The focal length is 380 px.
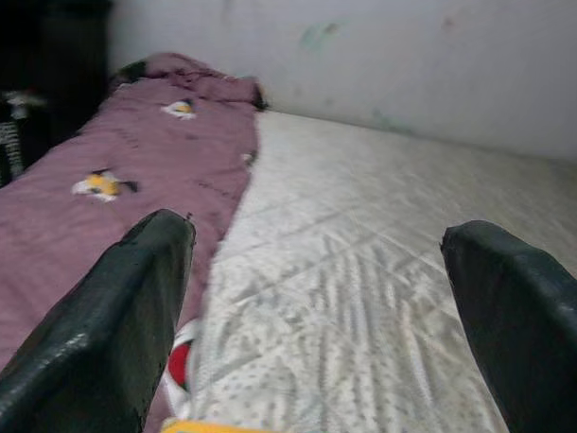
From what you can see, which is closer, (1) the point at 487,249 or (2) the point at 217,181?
(1) the point at 487,249

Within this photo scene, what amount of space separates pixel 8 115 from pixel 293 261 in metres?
0.934

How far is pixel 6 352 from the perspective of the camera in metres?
0.410

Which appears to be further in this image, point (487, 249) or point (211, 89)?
point (211, 89)

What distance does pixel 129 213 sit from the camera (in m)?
0.663

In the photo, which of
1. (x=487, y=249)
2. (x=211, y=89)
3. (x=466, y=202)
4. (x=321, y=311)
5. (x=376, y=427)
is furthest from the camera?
(x=211, y=89)

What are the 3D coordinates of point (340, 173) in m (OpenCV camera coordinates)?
(0.137, -0.114, 1.023)

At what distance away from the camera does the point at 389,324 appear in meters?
0.581

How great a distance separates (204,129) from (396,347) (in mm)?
738

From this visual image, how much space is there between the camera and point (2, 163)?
3.602ft

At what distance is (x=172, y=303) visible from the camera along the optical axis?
88 millimetres

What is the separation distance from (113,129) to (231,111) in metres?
0.360

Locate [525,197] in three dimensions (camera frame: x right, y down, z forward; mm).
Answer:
(694, -57, 1122)

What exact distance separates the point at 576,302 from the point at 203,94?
127.4 centimetres

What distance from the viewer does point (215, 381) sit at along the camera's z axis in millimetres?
458

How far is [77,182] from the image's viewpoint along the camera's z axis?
731 millimetres

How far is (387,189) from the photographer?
987mm

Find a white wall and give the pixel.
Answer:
(412, 60)
